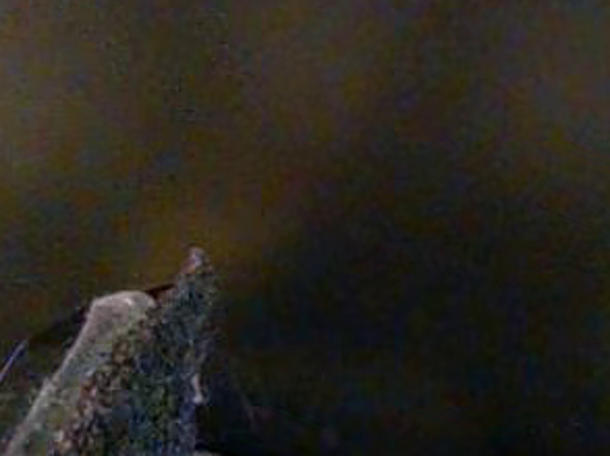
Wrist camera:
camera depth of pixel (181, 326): 9.7 centimetres
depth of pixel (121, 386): 7.9 centimetres
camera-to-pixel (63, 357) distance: 8.1 centimetres
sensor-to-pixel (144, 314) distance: 8.9 centimetres
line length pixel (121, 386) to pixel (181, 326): 1.8 centimetres
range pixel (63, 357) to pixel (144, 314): 1.0 centimetres
